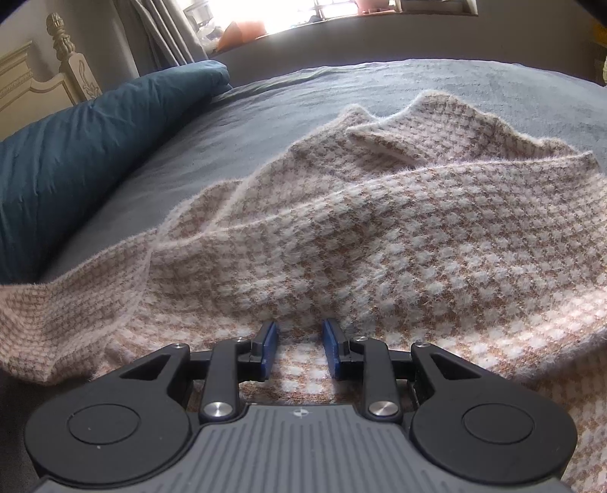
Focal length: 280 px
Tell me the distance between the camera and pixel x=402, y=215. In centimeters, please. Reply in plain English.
Close to 16.0 centimetres.
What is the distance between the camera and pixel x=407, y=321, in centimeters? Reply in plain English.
13.4 centimetres or so.
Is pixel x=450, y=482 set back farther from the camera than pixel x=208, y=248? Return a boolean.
False
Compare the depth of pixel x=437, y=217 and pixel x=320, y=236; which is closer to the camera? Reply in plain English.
Pixel x=437, y=217 is nearer the lens.
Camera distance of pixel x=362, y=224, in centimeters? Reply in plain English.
Pixel x=362, y=224 sits about 16.8 centimetres away.
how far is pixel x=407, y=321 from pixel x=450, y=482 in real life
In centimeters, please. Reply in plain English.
That's roughly 10.4 centimetres.
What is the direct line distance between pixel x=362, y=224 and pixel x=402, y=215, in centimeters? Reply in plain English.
About 2.5 centimetres.
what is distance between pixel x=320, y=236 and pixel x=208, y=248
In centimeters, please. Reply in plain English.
My estimate is 8.3 centimetres.
